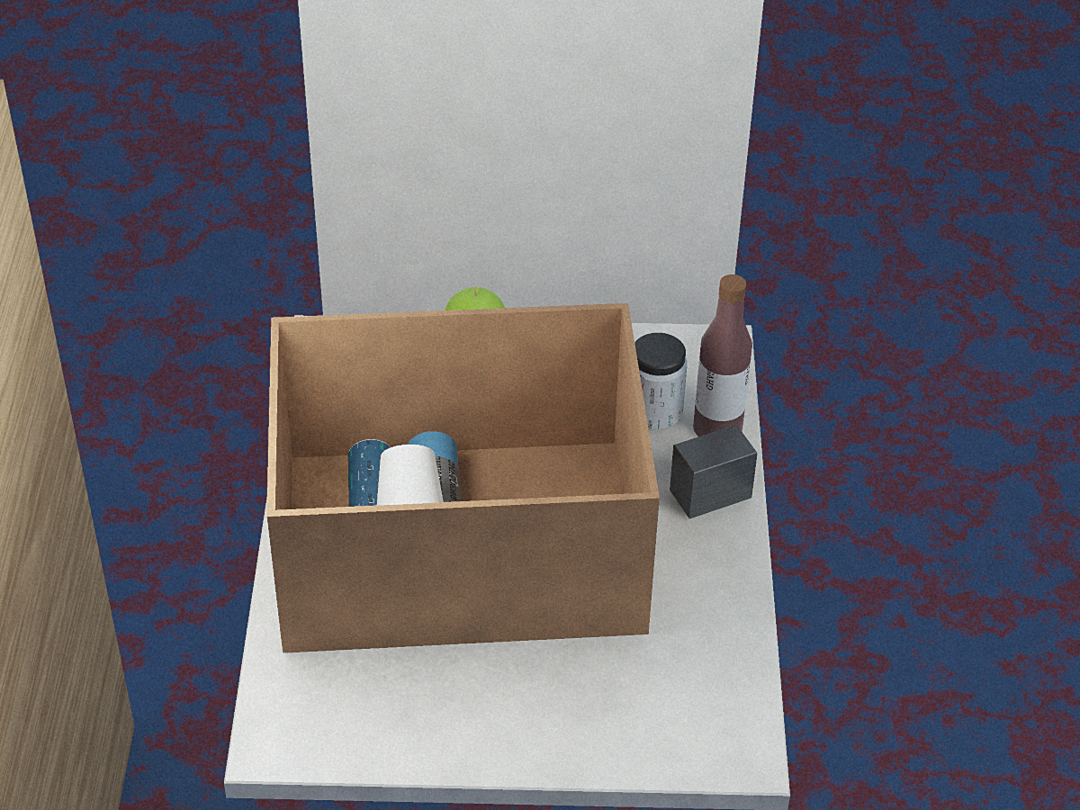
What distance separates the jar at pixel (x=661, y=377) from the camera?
That's 2.45 metres.
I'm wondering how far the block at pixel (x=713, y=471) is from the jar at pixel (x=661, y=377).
0.15 metres or so.
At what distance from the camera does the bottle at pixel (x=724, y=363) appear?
About 2.40 metres from the camera.
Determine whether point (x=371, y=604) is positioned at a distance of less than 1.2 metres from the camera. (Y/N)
N.
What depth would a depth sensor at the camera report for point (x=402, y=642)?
It's 2.26 metres away.
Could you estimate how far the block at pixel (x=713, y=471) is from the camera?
I'd say 2.37 metres.
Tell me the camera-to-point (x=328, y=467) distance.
2.46 metres.
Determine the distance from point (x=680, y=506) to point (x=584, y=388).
Roughly 0.18 metres in a straight line.
